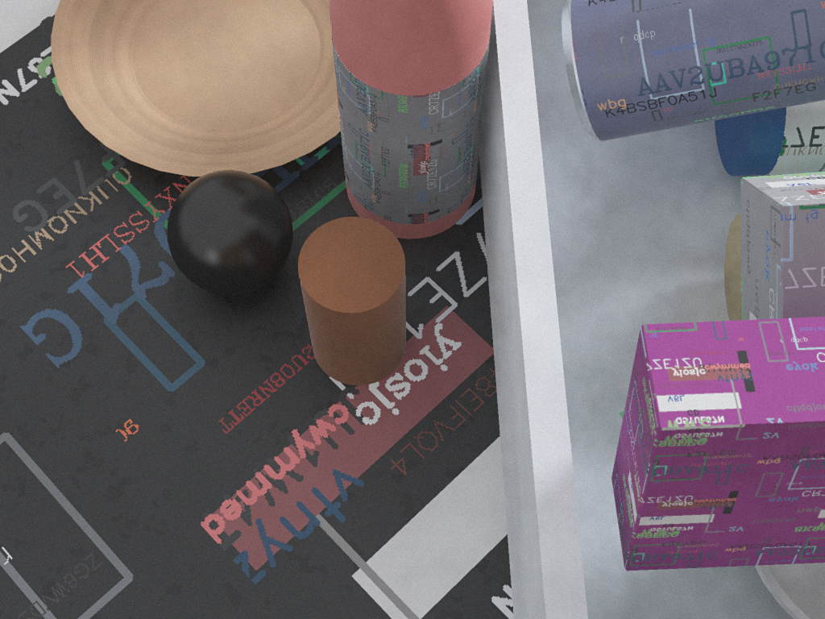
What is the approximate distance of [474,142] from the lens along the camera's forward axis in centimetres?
55.9

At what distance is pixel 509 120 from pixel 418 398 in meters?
0.144

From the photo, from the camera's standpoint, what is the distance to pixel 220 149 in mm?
613

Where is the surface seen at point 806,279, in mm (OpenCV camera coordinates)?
(138, -11, 441)

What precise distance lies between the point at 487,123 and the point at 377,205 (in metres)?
0.064

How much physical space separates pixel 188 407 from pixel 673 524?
24.1 cm

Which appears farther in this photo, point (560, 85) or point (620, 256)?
point (560, 85)

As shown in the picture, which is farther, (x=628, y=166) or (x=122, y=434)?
(x=628, y=166)

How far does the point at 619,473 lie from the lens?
0.452 metres

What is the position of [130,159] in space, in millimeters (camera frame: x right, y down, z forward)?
(-134, -71, 600)

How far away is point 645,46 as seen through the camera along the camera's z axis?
0.514 m

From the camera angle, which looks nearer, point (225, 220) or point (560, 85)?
point (225, 220)

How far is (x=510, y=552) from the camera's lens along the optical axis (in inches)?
21.13

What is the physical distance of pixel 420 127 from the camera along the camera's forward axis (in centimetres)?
51.7

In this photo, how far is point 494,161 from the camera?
541 mm

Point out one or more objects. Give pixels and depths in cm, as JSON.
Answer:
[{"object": "ball", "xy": [230, 232], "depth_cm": 54.7}]

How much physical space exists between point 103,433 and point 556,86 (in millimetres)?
279

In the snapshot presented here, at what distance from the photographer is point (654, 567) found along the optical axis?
0.447 m
